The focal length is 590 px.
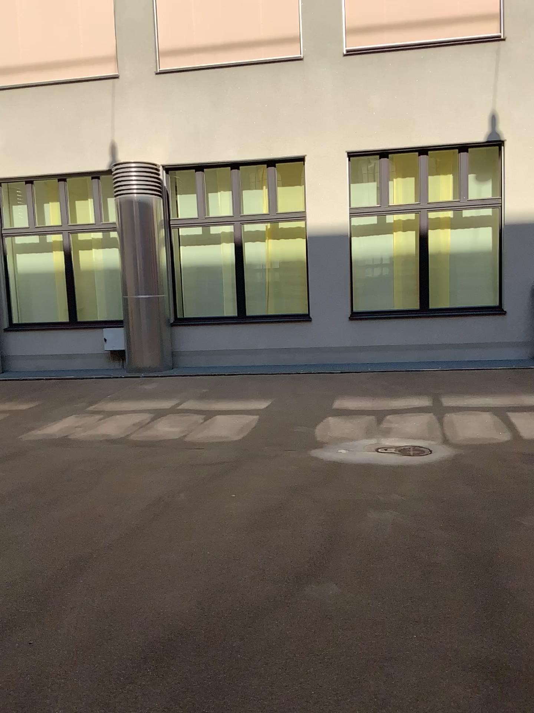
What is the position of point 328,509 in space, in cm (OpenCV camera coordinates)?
(40, 103, 393)

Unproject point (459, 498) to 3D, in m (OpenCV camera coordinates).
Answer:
(1.29, 0.97, 4.01)

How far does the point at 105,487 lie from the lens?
4.54 meters

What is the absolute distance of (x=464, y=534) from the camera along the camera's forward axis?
340cm

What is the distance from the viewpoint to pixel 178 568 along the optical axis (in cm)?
310

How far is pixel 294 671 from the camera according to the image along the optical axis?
2195mm

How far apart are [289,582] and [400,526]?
3.23 feet

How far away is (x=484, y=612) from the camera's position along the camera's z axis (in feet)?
8.40

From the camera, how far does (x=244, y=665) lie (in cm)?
224

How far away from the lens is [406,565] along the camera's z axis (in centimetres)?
305

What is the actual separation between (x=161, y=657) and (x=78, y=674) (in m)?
0.31

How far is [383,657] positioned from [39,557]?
6.65 ft

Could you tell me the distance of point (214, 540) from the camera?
11.3ft

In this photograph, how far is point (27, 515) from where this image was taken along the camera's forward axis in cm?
400

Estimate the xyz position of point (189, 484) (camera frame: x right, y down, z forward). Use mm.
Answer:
(-607, 999, 4559)
